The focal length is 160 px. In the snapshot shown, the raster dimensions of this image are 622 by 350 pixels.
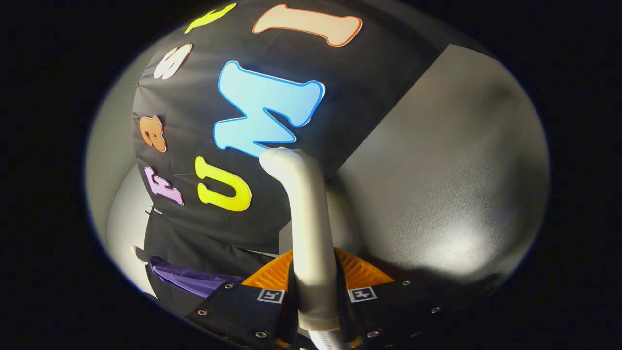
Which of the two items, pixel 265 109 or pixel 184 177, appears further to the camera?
pixel 184 177

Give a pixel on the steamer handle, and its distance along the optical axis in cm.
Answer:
(307, 218), 12.1 cm

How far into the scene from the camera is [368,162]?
18.2cm

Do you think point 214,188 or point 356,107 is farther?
point 214,188

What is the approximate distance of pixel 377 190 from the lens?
0.508 ft

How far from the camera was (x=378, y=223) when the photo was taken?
0.142 metres

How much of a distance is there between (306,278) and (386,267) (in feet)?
0.256

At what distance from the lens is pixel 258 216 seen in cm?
77.8

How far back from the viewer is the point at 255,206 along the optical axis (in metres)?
0.717

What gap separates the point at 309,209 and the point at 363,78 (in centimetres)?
37.7

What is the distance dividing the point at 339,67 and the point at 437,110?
0.992 feet

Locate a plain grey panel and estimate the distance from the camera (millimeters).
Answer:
[437, 170], 99 millimeters

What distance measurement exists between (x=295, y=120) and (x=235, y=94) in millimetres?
199

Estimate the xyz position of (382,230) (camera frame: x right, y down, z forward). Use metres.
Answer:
(0.063, 0.054, 0.135)

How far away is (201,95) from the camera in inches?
12.92

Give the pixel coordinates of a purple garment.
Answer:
(194,282)

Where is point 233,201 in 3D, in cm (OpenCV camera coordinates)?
(-40.0, 11.5, 69.9)

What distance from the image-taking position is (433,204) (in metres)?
0.098

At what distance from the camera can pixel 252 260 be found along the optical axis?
1024 millimetres

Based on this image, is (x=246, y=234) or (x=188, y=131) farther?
(x=246, y=234)
